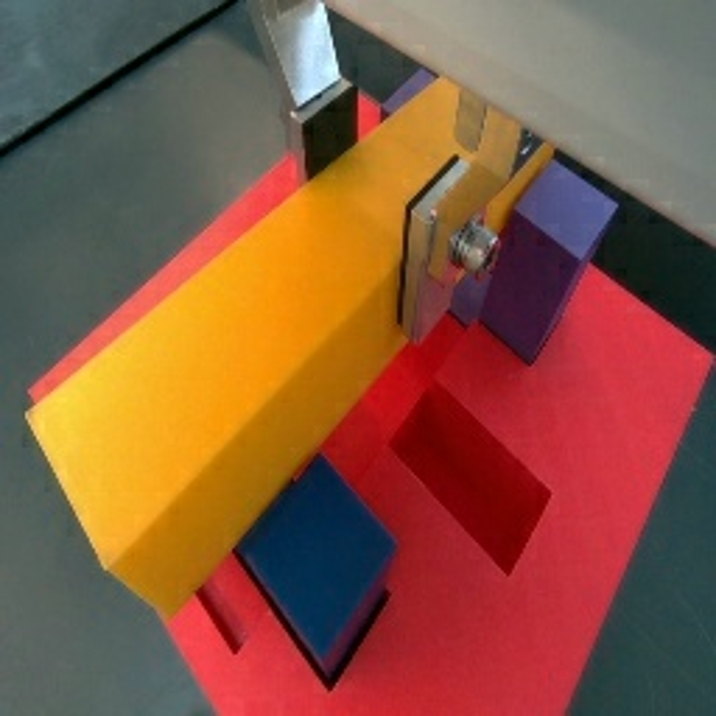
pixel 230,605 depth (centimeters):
17.2
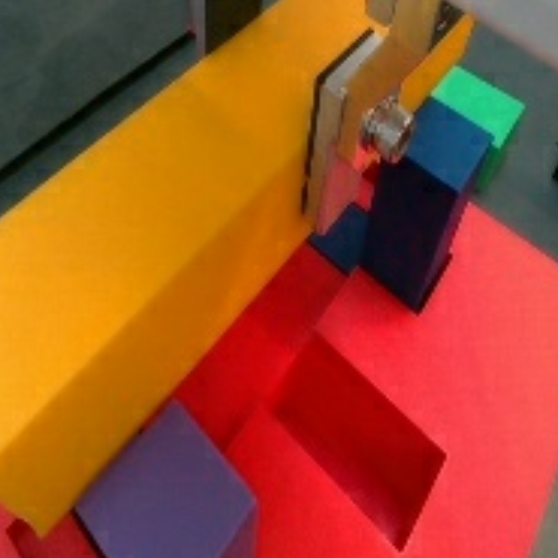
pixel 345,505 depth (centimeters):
17.0
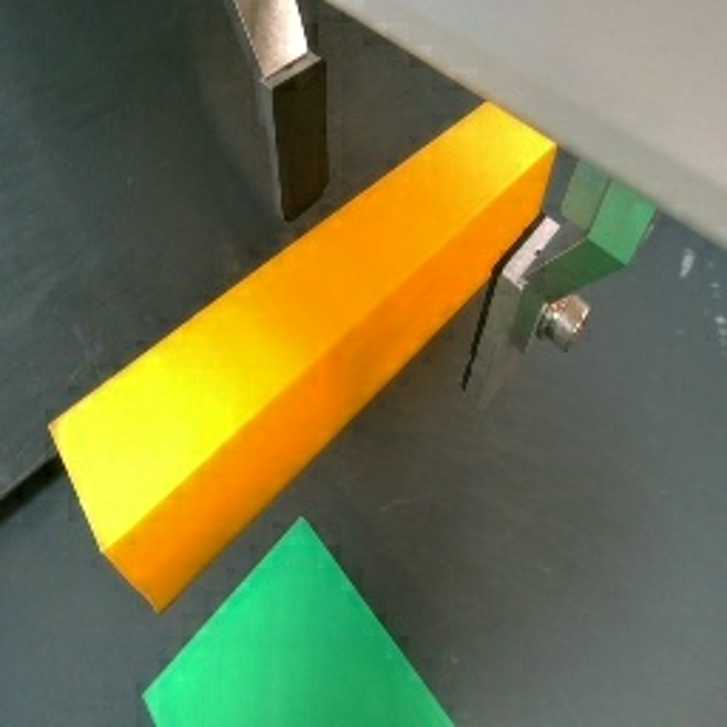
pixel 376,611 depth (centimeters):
13.2
